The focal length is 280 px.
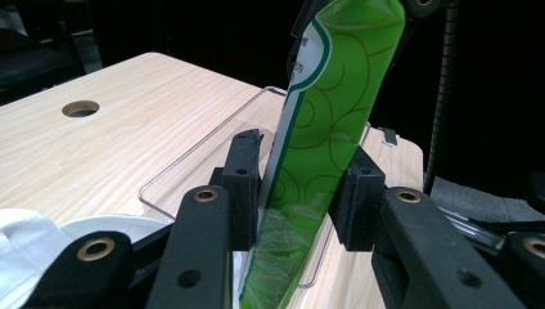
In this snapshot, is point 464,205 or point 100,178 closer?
point 100,178

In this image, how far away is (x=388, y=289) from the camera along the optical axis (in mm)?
65

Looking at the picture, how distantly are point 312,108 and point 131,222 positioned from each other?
0.15 meters

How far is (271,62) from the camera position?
43.21 inches

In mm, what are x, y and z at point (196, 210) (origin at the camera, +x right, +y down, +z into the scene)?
(-18, 14, 68)

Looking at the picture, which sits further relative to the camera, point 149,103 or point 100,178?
point 149,103

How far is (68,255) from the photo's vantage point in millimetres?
56

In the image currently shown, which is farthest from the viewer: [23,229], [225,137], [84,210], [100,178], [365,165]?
[225,137]

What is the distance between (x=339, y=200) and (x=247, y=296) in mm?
57

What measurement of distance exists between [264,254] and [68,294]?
0.06 meters

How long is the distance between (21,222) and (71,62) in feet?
3.42

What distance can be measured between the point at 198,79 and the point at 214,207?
53.7 centimetres

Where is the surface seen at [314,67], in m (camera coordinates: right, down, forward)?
(0.011, -0.023, 0.073)

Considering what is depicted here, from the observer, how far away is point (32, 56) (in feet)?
3.00

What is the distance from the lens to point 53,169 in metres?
0.33

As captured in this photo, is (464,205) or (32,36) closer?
(464,205)

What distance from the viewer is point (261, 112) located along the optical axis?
500 millimetres

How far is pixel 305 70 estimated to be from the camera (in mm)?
75

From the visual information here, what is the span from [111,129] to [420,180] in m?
0.46

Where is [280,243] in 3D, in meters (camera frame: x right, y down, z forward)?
(0.003, 0.030, 0.093)

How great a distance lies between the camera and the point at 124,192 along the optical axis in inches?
12.58

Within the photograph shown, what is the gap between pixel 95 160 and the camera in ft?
1.15

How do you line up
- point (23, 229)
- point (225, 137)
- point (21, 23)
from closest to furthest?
point (23, 229) → point (225, 137) → point (21, 23)
